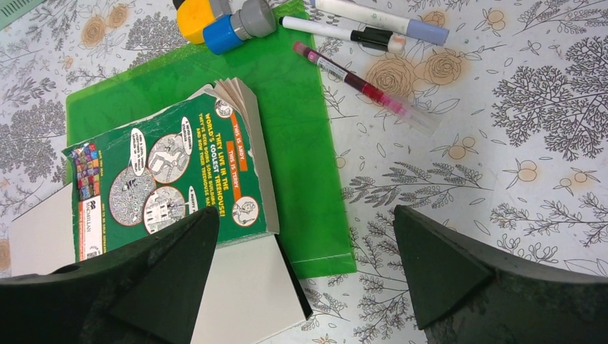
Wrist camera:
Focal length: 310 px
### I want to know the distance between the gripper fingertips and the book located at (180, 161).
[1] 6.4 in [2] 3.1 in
1

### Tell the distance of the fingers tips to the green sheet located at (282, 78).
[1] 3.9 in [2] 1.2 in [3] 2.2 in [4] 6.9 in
4

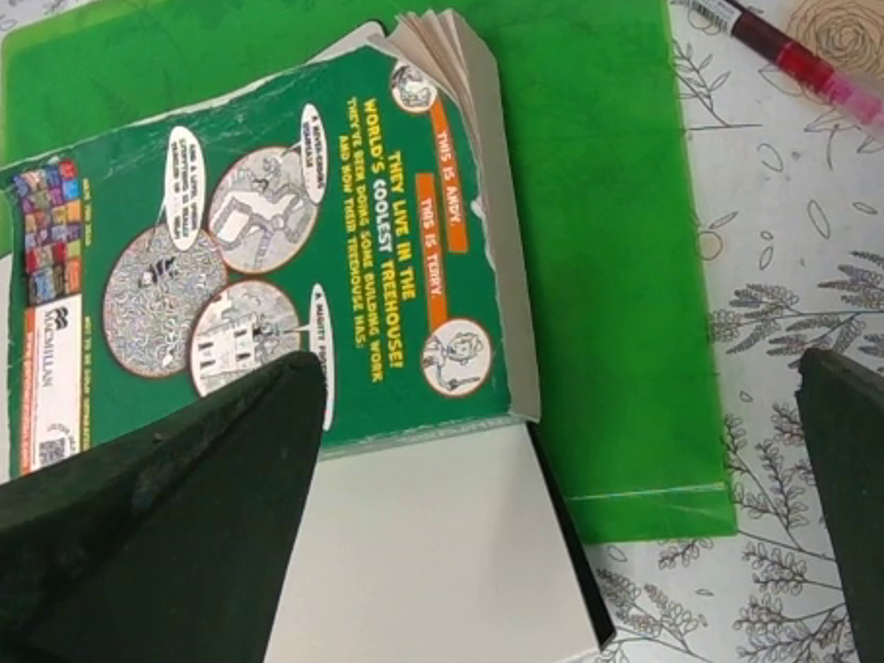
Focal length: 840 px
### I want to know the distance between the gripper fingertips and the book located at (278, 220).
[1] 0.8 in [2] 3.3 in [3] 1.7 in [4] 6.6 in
4

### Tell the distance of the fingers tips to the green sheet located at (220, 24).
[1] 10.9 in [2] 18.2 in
1

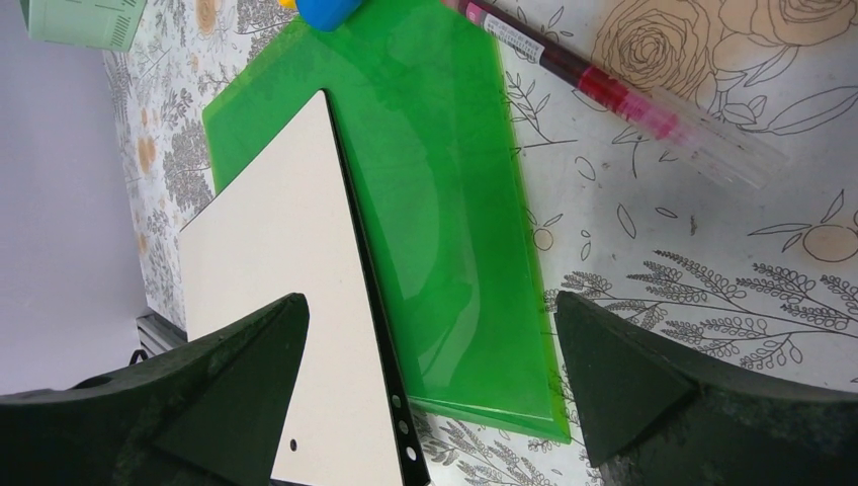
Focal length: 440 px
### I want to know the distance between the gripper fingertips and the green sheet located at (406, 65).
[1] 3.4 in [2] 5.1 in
2

